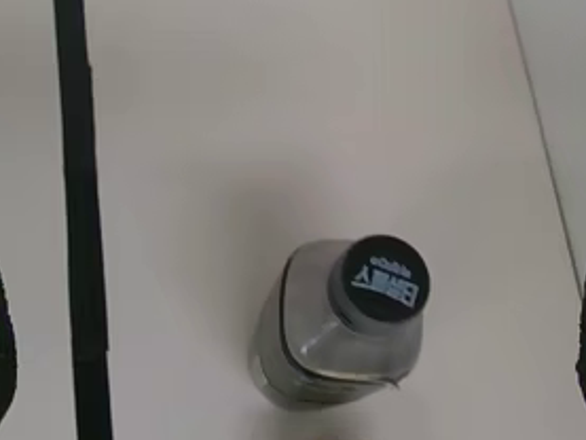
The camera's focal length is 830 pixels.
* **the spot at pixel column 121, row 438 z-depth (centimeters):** 45
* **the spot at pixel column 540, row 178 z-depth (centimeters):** 57
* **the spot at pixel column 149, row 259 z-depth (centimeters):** 49
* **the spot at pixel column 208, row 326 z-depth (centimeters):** 48
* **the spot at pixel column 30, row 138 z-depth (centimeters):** 50
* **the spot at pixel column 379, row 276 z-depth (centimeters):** 34
